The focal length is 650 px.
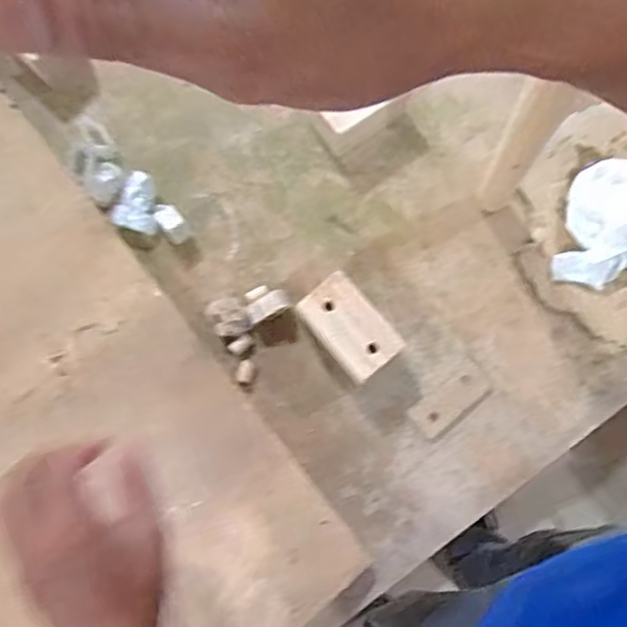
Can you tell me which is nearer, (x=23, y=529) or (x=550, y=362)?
(x=23, y=529)

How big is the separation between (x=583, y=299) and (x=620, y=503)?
83.0 centimetres

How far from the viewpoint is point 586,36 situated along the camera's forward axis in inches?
6.35

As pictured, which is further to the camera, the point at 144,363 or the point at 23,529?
the point at 144,363

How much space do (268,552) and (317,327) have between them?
20.0 centimetres

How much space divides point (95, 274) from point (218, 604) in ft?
1.03

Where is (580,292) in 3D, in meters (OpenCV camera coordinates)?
(0.255, -0.020, 0.623)

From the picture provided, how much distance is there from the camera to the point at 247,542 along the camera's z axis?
1.846 feet

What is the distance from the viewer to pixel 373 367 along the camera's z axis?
1.868 feet

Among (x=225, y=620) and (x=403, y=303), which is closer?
(x=225, y=620)

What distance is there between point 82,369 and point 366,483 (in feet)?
0.91

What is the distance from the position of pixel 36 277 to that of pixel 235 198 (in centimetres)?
20.2

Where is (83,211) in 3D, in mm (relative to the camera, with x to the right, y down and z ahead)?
(-224, -99, 633)

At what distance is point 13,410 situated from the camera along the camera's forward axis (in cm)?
56.4

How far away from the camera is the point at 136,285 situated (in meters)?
0.61

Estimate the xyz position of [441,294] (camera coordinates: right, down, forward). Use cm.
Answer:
(12.3, -1.8, 62.8)

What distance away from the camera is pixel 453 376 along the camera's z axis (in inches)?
24.14

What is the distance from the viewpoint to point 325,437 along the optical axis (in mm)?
603

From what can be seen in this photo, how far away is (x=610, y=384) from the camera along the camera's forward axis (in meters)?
0.61

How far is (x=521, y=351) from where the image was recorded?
0.62m

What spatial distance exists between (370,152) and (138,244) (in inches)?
9.66

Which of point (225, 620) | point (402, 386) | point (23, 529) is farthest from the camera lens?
point (402, 386)

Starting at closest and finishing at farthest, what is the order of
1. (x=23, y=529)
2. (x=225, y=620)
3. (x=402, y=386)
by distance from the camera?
(x=23, y=529), (x=225, y=620), (x=402, y=386)
